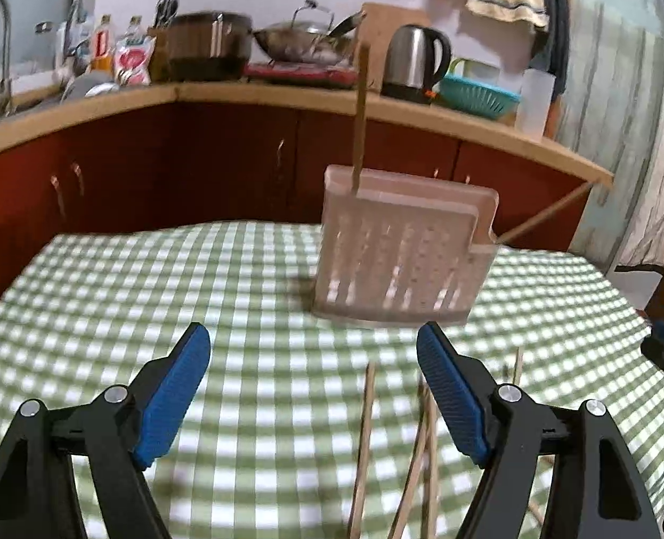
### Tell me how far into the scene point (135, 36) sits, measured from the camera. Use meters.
0.747 meters.

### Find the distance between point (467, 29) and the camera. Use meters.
0.885 meters.

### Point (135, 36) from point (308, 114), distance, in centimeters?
74.5 centimeters.

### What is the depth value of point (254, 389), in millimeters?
260 millimeters.

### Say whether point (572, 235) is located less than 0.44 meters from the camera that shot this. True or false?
False.

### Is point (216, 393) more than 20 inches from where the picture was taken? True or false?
False.

